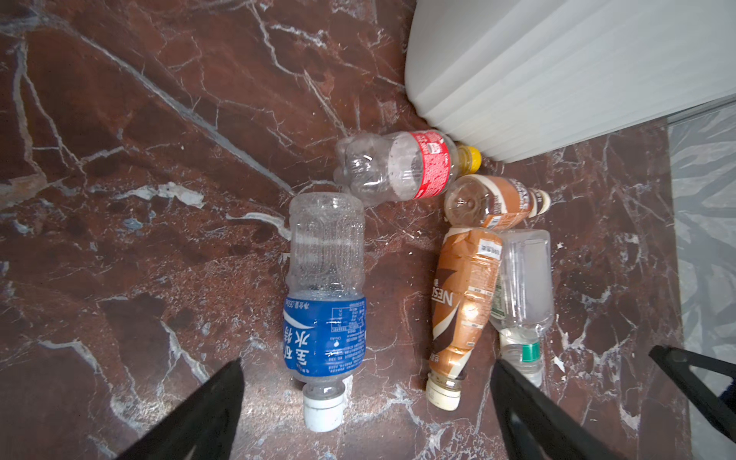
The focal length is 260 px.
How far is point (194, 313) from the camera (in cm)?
19.8
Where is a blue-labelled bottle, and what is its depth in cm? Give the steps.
Position in the image: (326, 301)
Edge pixels: (283, 311), (365, 312)
Size in pixels = sqrt((365 - 283)^2 + (312 - 311)^2) = 82 px
True size ≈ 6.0 cm
Depth = focal length * true size / size in pixels = 260 * 6.0 / 82 = 19.0 cm
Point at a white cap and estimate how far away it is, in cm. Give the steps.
Position in the image: (323, 411)
Edge pixels: (303, 414), (343, 411)
Size in pixels = sqrt((343 - 303)^2 + (414 - 411)^2) = 40 px
True size ≈ 2.8 cm
Depth = focal length * true size / size in pixels = 260 * 2.8 / 40 = 18.2 cm
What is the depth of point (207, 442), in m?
0.077
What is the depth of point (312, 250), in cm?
18.8
